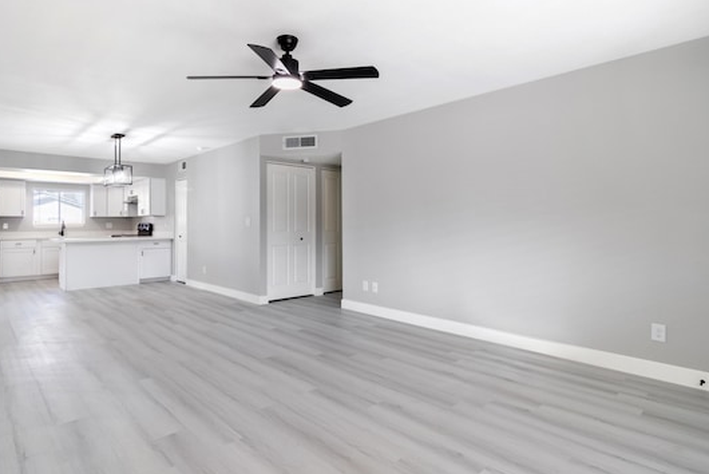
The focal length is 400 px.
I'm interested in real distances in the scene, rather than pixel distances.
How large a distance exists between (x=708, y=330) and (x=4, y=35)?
5449 mm

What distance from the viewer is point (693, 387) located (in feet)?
10.2

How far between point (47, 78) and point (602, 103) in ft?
15.9

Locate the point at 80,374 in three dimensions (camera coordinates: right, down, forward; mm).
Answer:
(-2146, 1073, 2986)

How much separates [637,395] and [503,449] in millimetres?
1401

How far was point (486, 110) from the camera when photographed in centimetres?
415

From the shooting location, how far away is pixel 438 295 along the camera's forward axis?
457 cm

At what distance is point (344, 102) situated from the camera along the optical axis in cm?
332

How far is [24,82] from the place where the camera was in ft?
11.3

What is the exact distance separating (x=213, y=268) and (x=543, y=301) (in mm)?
5205

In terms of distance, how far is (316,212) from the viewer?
21.7ft

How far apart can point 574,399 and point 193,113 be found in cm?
462

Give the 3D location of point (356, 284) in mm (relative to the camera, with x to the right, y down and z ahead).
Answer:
(9, 644, 5462)

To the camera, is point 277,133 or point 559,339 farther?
point 277,133

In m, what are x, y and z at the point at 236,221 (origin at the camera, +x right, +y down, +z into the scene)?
(-1.93, -0.25, 6.32)

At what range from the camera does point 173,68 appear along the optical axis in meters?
3.27

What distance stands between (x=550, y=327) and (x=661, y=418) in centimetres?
120

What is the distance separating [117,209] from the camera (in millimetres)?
8898

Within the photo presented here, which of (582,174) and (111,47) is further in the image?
(582,174)

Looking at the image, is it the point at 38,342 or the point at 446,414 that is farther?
the point at 38,342

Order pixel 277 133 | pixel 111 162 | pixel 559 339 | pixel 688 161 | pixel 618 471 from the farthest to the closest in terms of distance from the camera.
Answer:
1. pixel 111 162
2. pixel 277 133
3. pixel 559 339
4. pixel 688 161
5. pixel 618 471

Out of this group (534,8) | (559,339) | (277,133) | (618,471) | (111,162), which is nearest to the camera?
(618,471)

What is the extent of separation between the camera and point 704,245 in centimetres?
309
